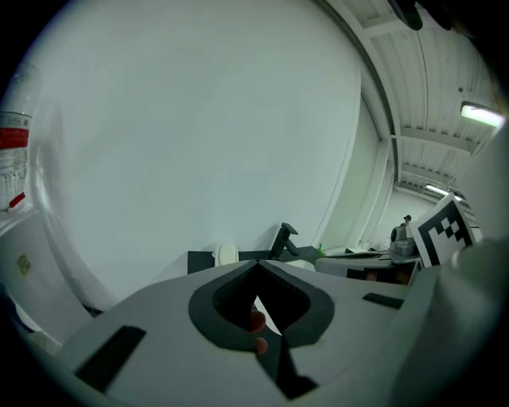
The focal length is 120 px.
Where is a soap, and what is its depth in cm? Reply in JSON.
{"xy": [228, 253], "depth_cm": 39.8}
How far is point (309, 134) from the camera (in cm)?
47.7
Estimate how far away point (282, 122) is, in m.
0.405
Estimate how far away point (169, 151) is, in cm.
28.6
